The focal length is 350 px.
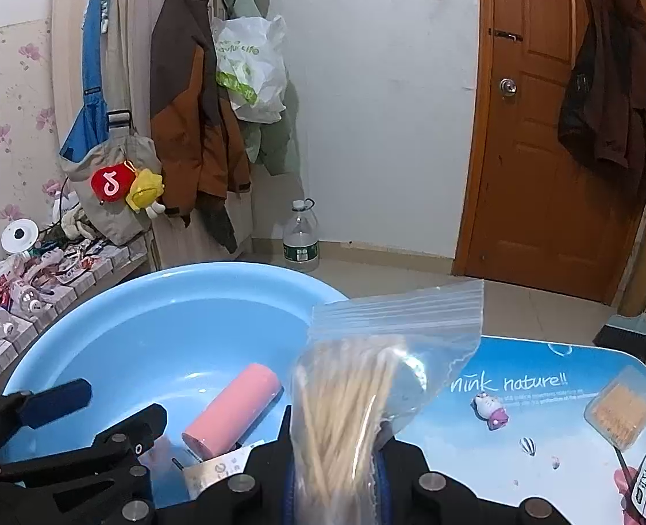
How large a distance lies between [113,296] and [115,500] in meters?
0.224

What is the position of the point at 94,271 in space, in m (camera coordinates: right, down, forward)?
(-0.624, -0.001, 0.818)

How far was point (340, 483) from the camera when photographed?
0.077m

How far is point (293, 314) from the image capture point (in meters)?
0.271

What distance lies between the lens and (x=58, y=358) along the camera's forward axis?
21.3cm

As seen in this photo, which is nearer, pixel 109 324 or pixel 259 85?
pixel 109 324

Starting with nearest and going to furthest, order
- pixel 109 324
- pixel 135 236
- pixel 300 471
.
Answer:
1. pixel 300 471
2. pixel 109 324
3. pixel 135 236

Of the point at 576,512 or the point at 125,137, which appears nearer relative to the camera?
the point at 576,512

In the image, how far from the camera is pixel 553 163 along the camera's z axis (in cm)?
125.0

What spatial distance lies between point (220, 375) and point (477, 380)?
0.795ft

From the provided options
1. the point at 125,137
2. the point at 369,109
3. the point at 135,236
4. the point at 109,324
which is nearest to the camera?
the point at 109,324

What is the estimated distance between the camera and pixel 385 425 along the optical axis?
0.292ft

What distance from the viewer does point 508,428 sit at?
0.244 metres

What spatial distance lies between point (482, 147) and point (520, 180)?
222 millimetres

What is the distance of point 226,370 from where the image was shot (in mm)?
296

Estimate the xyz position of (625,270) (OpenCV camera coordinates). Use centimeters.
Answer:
(151.4, -4.1, 128.7)

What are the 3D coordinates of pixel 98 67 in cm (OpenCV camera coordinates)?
(-64.6, -60.5, 75.8)

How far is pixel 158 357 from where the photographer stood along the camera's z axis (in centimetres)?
28.5

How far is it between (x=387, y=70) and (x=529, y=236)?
0.961 metres

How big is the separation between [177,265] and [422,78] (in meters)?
1.212

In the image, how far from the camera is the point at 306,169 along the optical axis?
160.9cm

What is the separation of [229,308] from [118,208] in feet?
2.584

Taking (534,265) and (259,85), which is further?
(534,265)
